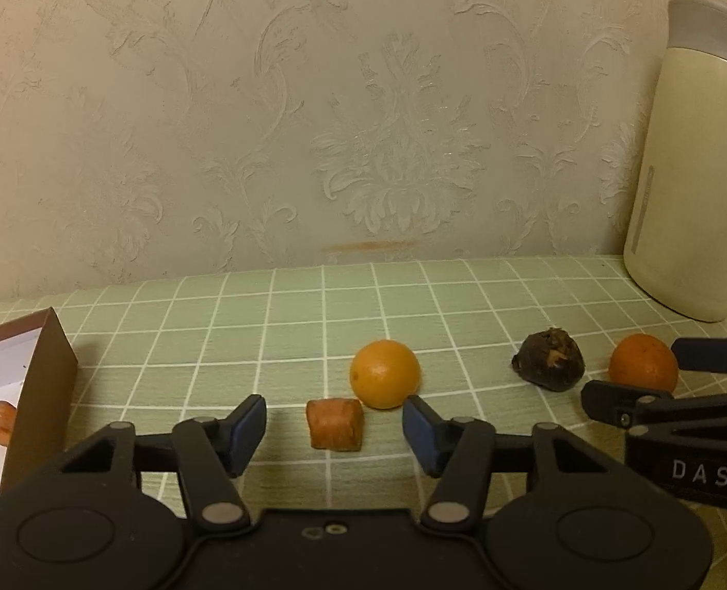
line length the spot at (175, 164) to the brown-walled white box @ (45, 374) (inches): 7.5
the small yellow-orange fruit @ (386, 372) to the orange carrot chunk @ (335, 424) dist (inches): 1.3
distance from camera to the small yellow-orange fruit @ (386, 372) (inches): 6.7
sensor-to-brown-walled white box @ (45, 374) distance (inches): 5.9
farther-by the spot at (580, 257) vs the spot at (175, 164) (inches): 2.0
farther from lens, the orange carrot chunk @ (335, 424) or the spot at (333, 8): spot at (333, 8)
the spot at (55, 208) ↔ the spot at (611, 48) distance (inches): 21.0
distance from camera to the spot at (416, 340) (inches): 8.9
